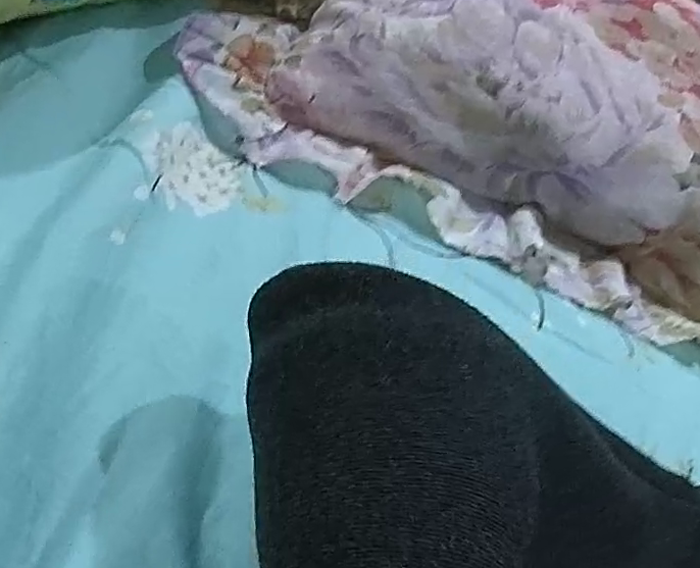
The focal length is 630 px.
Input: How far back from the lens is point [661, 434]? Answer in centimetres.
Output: 27.0 cm.
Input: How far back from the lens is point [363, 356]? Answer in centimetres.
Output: 12.2 cm.
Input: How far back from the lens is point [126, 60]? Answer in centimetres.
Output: 28.2 cm.
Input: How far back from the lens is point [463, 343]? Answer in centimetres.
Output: 13.1 cm.
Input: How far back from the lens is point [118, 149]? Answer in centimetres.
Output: 23.4 cm.
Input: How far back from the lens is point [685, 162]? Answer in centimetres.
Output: 32.6 cm.
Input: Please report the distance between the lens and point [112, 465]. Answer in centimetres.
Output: 15.8 cm.
